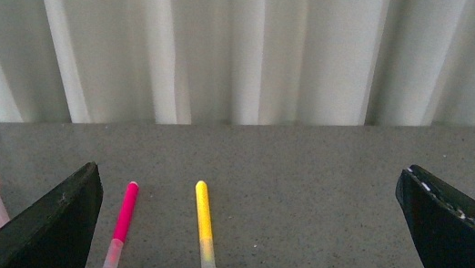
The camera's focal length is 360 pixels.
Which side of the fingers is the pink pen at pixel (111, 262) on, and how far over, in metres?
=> The lateral move that lines the hand up with the pink pen at pixel (111, 262) is 0.123 metres left.
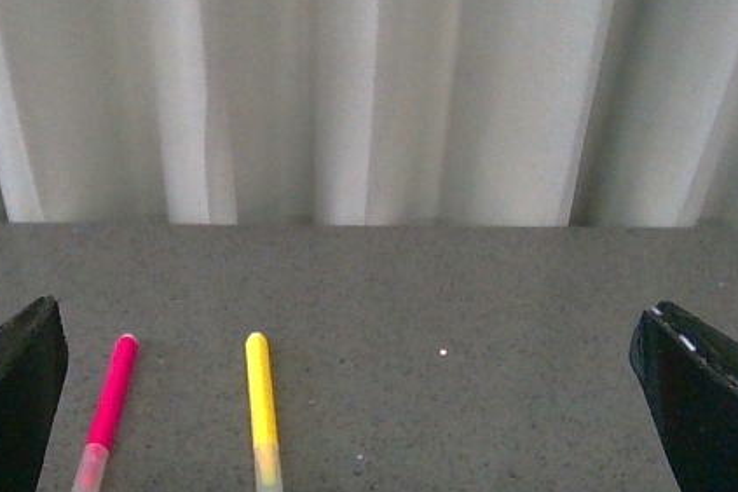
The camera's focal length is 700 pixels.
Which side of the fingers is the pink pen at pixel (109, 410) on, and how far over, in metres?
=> The lateral move that lines the hand up with the pink pen at pixel (109, 410) is 0.120 metres left.
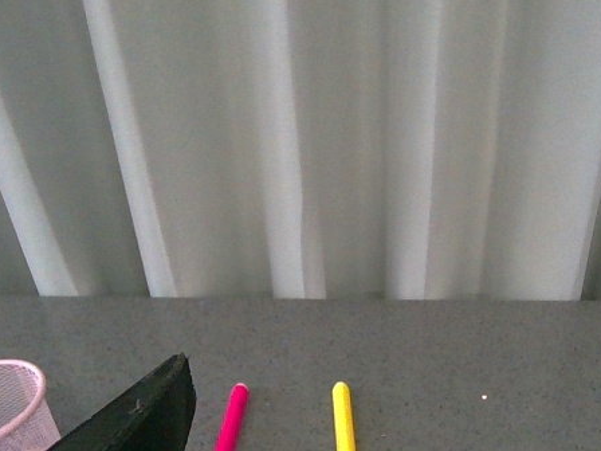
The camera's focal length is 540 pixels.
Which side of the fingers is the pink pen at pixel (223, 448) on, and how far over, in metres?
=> The lateral move that lines the hand up with the pink pen at pixel (223, 448) is 0.122 metres left.
